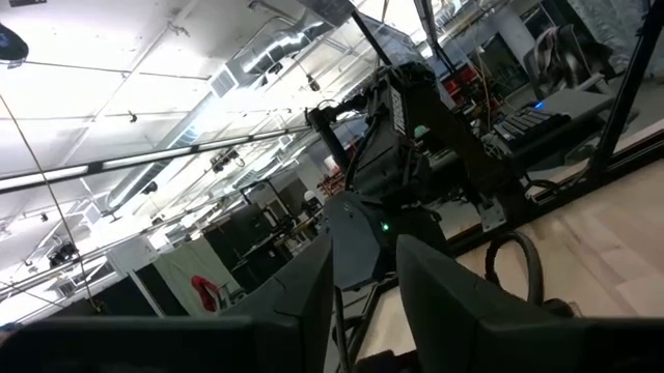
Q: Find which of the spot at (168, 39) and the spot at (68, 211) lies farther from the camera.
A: That's the spot at (68, 211).
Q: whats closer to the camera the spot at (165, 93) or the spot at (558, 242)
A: Should be the spot at (558, 242).
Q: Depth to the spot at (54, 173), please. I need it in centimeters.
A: Somewhere near 333 centimetres.
